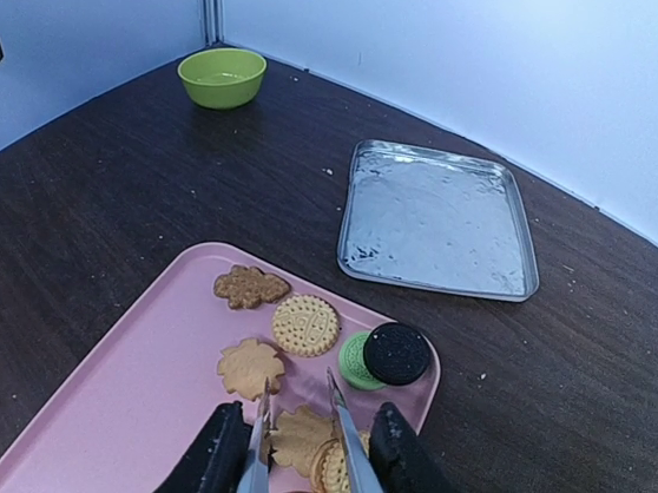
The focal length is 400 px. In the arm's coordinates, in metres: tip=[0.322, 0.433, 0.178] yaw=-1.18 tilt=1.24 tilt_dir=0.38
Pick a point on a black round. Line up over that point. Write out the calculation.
Black round: pixel (395, 353)
Going straight down, the gripper lands at: (295, 491)
Error right in the image: about 0.066 m
Error up in the image: about 0.087 m
Image right, in the arm's axes = (cos(yaw), sin(yaw)) = (cos(-1.18), sin(-1.18)) = (0.381, -0.925)
Image up, in the arm's axes = (-sin(yaw), cos(yaw)) = (0.925, 0.381)
Move = error right * image right + error up * image up = 0.066 * (0.381, -0.925) + 0.087 * (0.925, 0.381) = (0.106, -0.028) m
New position = tip + move = (0.322, 0.433) + (0.106, -0.028) = (0.428, 0.405) m
Length of the move = sqrt(0.106^2 + (-0.028)^2) = 0.110 m
Lined up already (within 0.02 m)? 0.110 >= 0.02, so no
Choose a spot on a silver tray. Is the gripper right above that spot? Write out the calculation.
Silver tray: pixel (436, 223)
Going straight down, the gripper lands at: (295, 491)
Error right in the image: about 0.133 m
Error up in the image: about 0.229 m
Image right, in the arm's axes = (cos(yaw), sin(yaw)) = (cos(-1.18), sin(-1.18)) = (0.381, -0.925)
Image up, in the arm's axes = (-sin(yaw), cos(yaw)) = (0.925, 0.381)
Move = error right * image right + error up * image up = 0.133 * (0.381, -0.925) + 0.229 * (0.925, 0.381) = (0.262, -0.036) m
New position = tip + move = (0.322, 0.433) + (0.262, -0.036) = (0.584, 0.397) m
Length of the move = sqrt(0.262^2 + (-0.036)^2) = 0.264 m
Lined up (within 0.02 m)? 0.264 >= 0.02, so no
